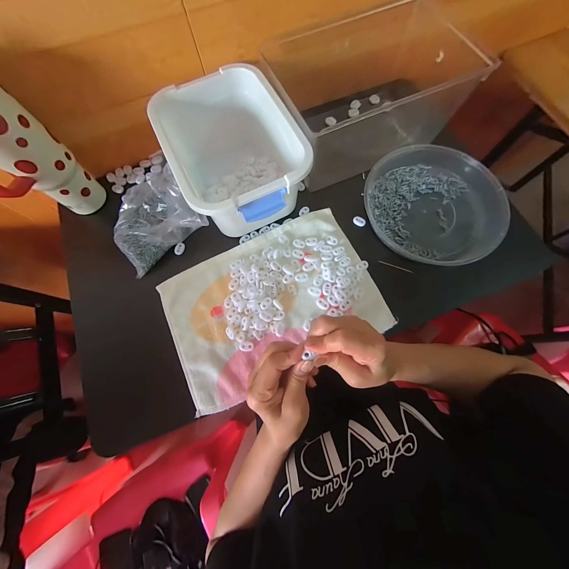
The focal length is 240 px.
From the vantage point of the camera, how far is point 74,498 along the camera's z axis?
2.595 feet

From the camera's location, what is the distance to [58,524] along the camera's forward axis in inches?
27.72

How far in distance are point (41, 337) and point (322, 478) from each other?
2.634 feet

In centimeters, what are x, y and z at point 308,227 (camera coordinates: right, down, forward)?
(4.3, -10.2, 42.8)

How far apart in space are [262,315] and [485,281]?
4.110ft

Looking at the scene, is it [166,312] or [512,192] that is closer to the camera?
[166,312]

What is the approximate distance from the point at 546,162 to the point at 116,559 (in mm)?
2234

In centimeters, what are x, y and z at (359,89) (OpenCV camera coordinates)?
(16.8, -43.6, 53.4)

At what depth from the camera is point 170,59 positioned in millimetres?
375

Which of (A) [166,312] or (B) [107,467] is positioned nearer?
(A) [166,312]

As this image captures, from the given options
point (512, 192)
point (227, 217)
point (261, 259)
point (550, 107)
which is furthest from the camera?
point (512, 192)

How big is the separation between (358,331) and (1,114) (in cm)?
50.4

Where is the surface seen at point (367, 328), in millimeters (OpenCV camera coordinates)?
(88, 47, 254)

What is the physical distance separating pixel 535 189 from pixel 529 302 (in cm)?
66.8

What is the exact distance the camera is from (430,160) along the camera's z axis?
46.6cm

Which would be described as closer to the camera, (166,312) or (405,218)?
(166,312)

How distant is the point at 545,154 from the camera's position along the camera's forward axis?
3.728ft

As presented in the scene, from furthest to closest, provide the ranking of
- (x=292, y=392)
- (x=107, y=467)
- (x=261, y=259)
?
(x=107, y=467) > (x=261, y=259) > (x=292, y=392)

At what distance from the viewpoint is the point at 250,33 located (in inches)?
14.96

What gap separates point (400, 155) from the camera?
45.3 centimetres

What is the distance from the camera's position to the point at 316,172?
464mm

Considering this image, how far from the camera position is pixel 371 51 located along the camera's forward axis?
457mm

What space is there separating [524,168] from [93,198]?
1.840 meters
